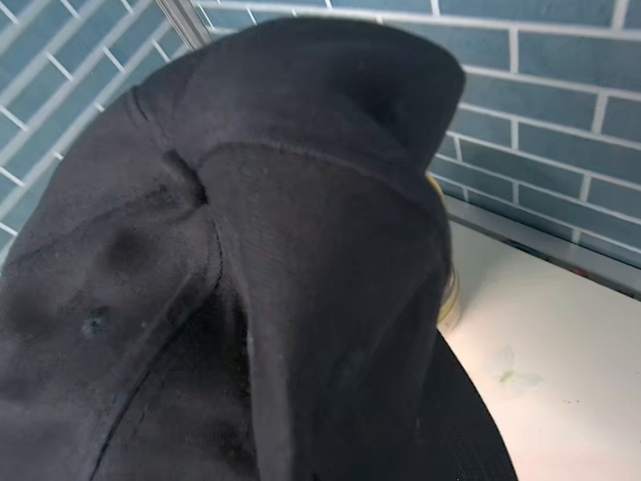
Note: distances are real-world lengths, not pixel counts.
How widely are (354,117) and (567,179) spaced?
36.8cm

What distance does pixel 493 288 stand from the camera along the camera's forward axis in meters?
0.431

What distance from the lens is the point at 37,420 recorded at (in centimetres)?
9.6

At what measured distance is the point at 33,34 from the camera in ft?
1.647

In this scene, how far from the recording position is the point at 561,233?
44.3 centimetres

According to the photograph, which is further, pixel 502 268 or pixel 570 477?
pixel 502 268

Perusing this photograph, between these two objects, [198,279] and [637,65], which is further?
[637,65]

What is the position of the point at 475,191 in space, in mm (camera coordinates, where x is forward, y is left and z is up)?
(484, -180, 52)

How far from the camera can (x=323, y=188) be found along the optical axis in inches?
3.08

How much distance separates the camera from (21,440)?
9.7 cm

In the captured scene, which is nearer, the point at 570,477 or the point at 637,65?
the point at 637,65

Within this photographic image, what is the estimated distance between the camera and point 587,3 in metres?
0.265

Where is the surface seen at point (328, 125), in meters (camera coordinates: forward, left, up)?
(0.081, -0.001, 0.021)

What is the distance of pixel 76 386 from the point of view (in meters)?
0.097

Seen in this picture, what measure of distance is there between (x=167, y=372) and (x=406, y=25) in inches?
14.22

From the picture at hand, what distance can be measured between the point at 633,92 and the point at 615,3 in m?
0.060

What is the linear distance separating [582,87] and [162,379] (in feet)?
1.111
